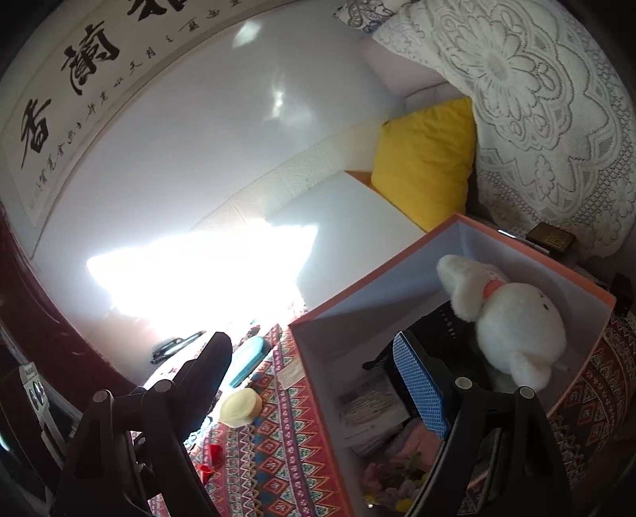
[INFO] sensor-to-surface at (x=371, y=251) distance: 52.1 centimeters
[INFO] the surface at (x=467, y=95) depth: 34.3 centimeters
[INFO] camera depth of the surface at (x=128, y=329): 81.5 centimeters
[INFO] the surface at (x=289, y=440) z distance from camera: 33.5 centimeters
